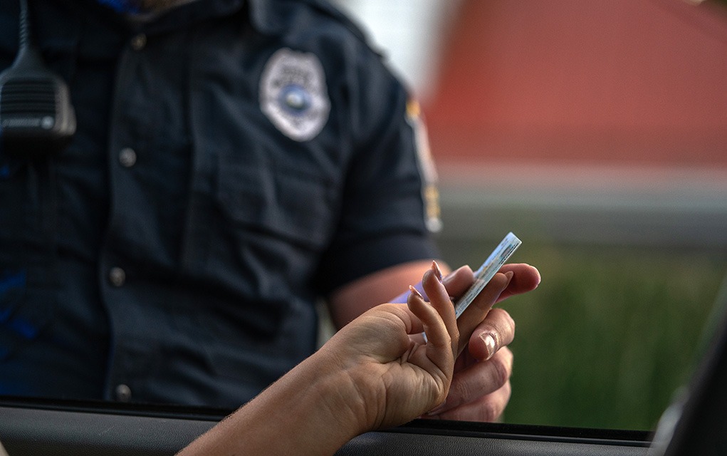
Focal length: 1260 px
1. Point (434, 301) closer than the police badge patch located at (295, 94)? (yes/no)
yes
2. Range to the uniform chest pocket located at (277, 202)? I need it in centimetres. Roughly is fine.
about 112cm
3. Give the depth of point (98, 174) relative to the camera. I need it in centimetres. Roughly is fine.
about 104cm
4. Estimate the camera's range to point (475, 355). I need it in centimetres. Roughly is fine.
about 81cm
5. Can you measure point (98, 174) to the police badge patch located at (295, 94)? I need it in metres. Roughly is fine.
about 0.21m
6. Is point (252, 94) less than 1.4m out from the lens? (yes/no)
yes
